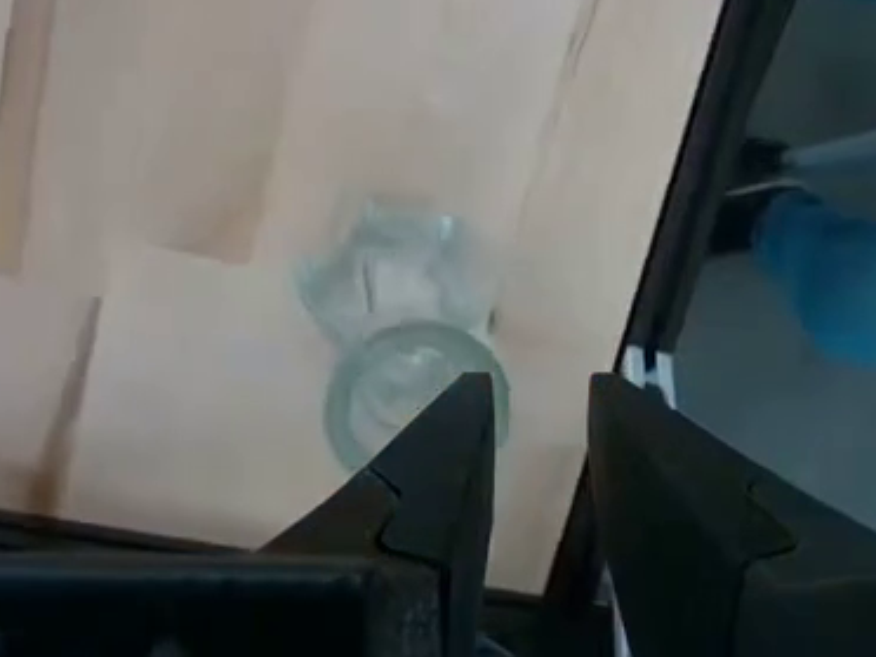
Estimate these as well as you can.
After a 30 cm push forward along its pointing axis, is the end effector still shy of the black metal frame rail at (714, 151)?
no
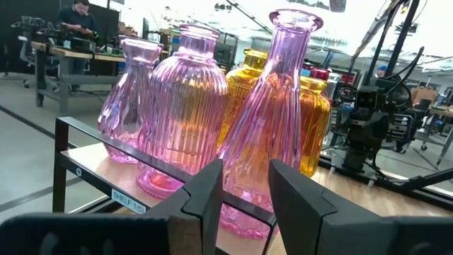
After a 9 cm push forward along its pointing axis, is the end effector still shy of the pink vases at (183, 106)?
no
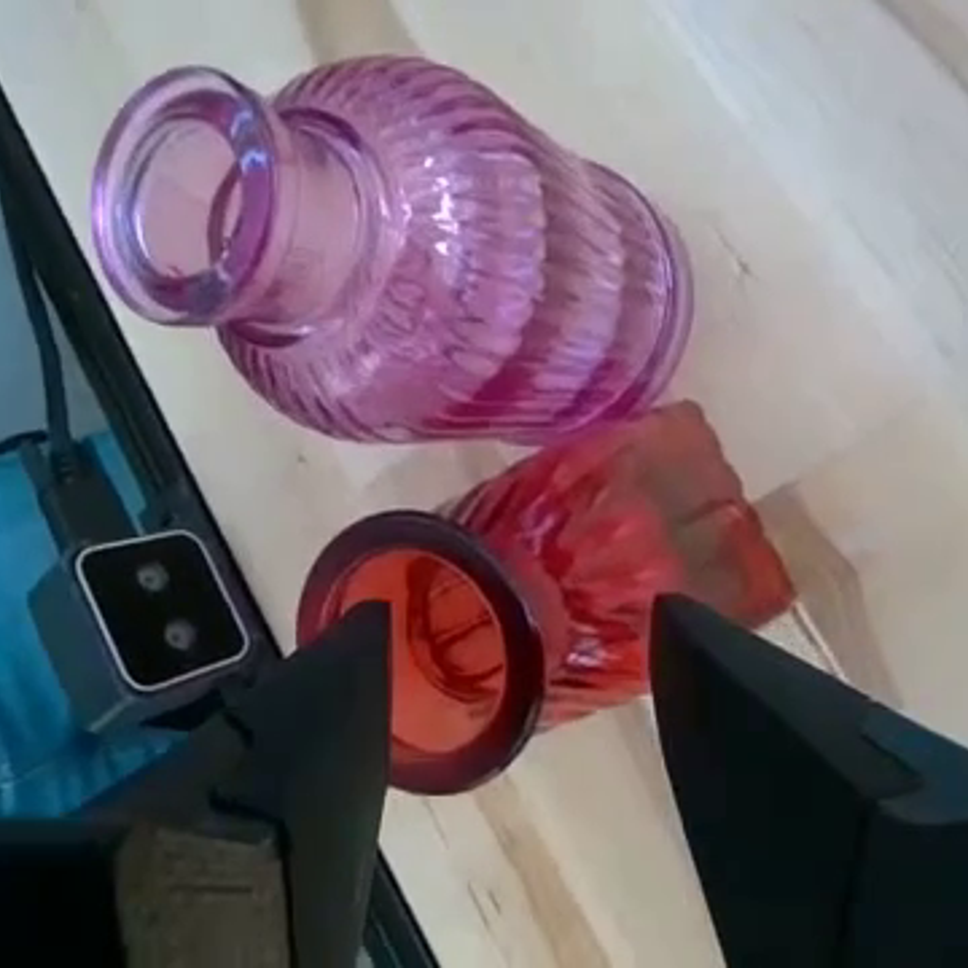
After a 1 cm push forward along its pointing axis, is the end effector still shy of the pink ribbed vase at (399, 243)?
yes
